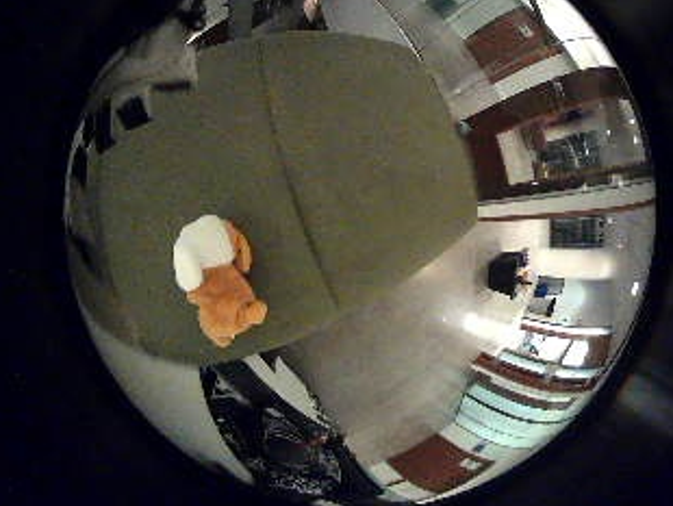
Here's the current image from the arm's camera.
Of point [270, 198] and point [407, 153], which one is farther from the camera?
point [407, 153]
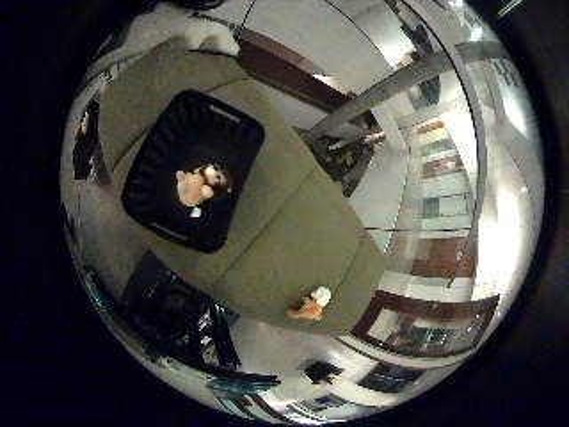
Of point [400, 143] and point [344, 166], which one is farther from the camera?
point [344, 166]
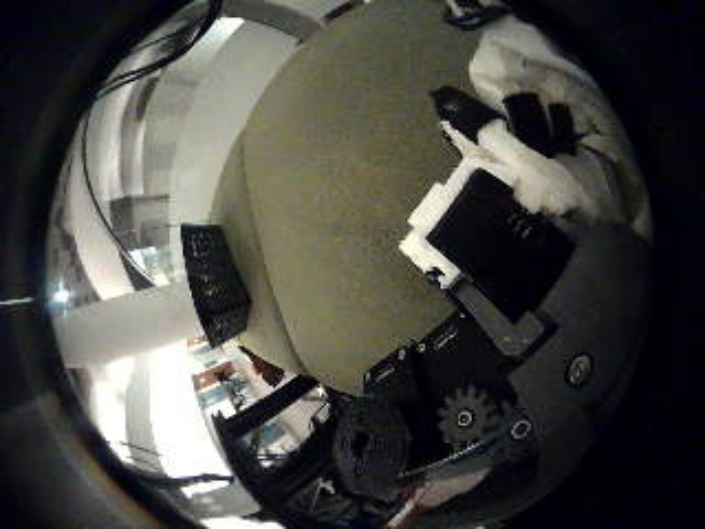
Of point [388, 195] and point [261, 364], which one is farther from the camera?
point [261, 364]
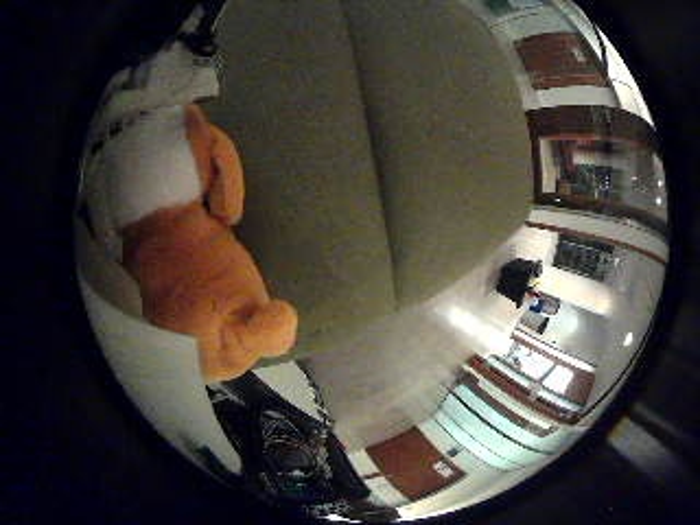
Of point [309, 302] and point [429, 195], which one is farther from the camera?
point [429, 195]
